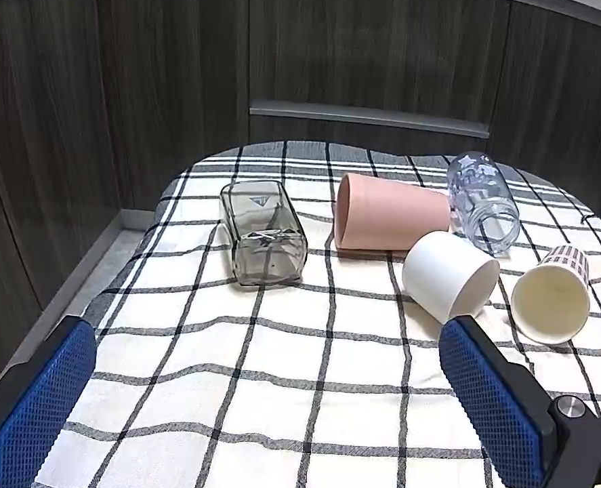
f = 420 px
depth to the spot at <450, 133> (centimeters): 91
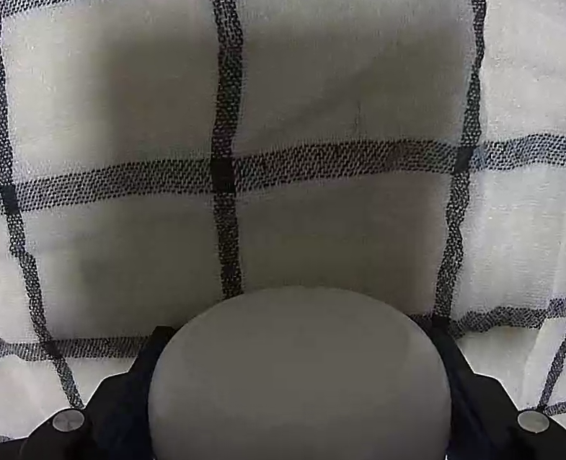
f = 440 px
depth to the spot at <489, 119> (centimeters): 10
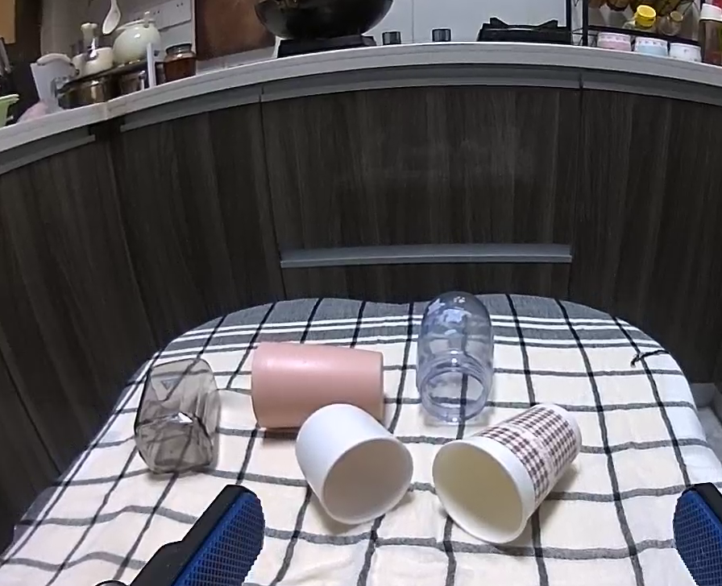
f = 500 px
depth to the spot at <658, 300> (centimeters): 88
